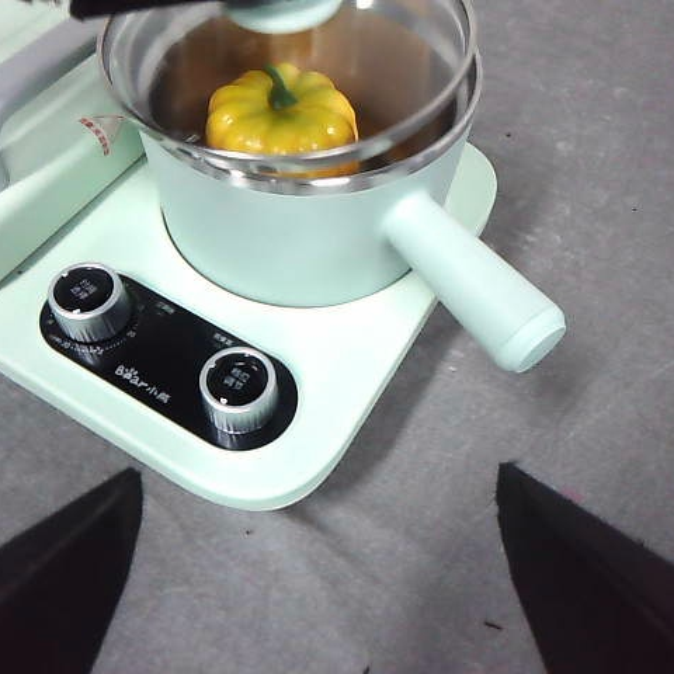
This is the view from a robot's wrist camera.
Prompt: After a 0.56m push forward along its pointing axis, is the end effector still shy of the pumpkin? Yes or no?
Response: No.

Prompt: How far off is the steamer from the fingertips in each gripper direction?
Response: Approximately 0.00m left, 0.02m up and 0.16m forward.

Prompt: Left or right of the gripper: the pumpkin?
Response: Left, that's it.

